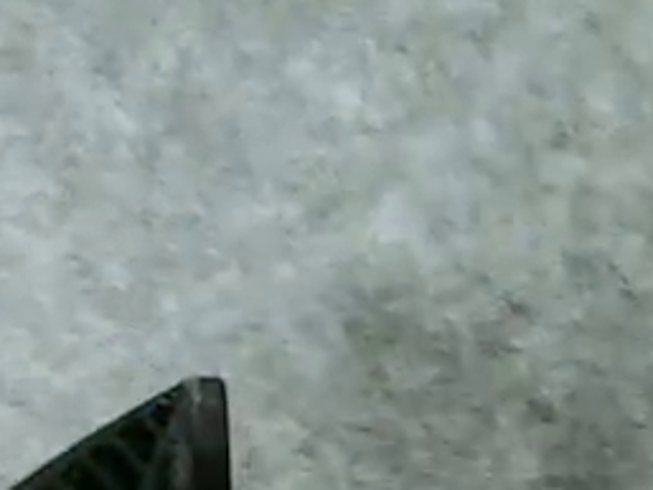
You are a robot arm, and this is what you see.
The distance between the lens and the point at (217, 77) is 14 cm.
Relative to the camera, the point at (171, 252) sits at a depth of 14 cm.
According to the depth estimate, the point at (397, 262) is 14 cm from the camera.
